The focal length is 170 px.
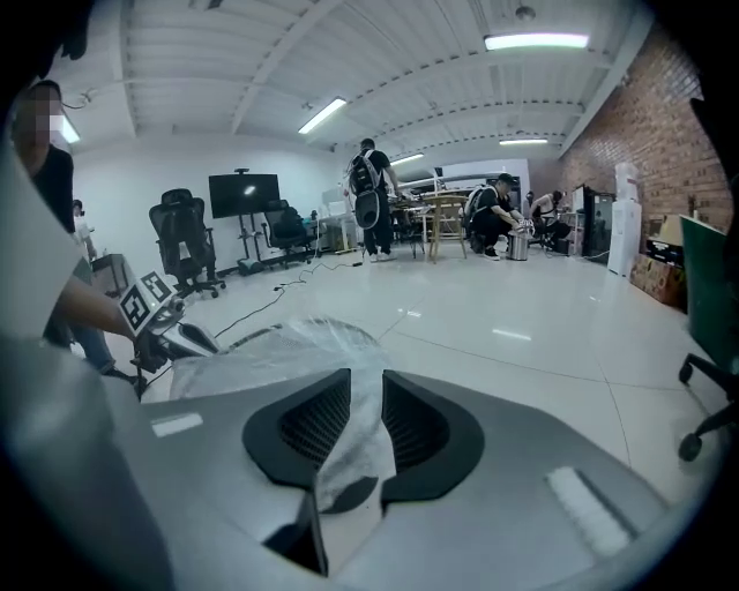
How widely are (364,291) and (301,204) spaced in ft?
11.183

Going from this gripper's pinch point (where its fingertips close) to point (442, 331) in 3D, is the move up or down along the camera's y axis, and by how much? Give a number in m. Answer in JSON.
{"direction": "down", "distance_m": 0.111}

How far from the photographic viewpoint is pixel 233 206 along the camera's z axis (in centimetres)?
226.0

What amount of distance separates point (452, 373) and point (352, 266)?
179.2 centimetres

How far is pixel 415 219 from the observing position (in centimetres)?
441.8

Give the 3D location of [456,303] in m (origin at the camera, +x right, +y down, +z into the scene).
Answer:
(0.465, 0.069, 0.865)

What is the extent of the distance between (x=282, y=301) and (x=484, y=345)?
118.2 cm

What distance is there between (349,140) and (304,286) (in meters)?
4.503

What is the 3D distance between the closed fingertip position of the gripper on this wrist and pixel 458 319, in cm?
73.0

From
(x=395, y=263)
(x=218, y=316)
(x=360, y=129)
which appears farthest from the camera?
(x=360, y=129)

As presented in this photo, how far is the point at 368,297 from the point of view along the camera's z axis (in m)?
1.077

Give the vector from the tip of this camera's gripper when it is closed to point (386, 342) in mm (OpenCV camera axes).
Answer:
(71, 139, 517)

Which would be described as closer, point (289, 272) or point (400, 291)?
point (400, 291)

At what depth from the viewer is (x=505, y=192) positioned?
1.775 meters

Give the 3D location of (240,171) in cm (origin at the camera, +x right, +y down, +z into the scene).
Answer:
(-220.2, -204.3, 224.6)

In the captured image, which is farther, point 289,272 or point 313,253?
point 313,253

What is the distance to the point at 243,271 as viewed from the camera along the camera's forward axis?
2.444m

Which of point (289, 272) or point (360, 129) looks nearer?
point (289, 272)

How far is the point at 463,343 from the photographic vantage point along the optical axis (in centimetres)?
55.6

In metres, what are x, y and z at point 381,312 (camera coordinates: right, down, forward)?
(0.063, 0.111, 0.859)

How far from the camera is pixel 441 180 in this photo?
4.404m

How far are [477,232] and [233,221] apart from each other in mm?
3892

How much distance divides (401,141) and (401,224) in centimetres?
245.7

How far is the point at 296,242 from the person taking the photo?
102.78 inches

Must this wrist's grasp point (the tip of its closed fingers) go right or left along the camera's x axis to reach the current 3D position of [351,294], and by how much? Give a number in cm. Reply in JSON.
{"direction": "left", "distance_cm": 10.8}

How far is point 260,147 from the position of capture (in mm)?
2570

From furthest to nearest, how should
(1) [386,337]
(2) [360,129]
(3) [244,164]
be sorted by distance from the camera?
(2) [360,129] → (3) [244,164] → (1) [386,337]
